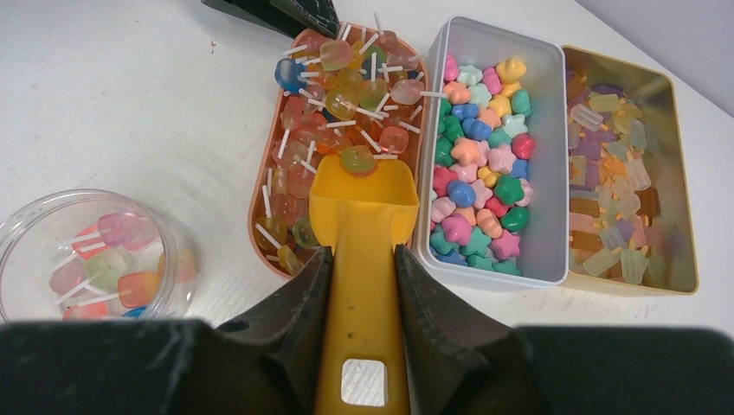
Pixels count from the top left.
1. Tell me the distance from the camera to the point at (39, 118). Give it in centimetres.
Approx. 25.1 cm
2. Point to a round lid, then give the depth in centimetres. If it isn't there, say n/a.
n/a
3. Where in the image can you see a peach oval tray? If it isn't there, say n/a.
(259, 181)
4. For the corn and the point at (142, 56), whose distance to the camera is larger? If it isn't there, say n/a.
n/a
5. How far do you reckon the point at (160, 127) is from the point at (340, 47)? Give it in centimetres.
Approx. 14.1 cm
